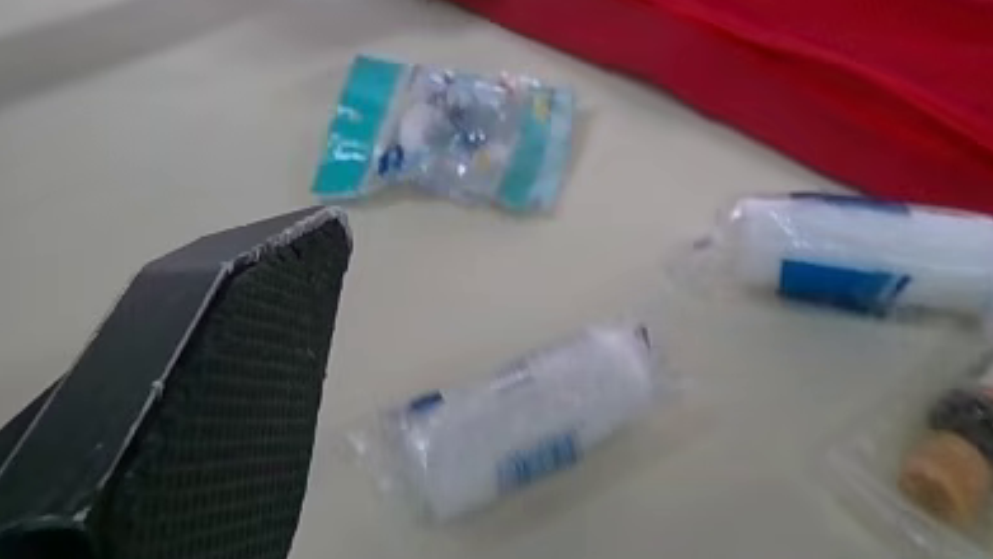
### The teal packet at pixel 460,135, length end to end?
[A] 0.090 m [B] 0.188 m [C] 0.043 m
A

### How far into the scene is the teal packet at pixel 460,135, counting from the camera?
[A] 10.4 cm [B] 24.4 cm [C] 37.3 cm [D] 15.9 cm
C

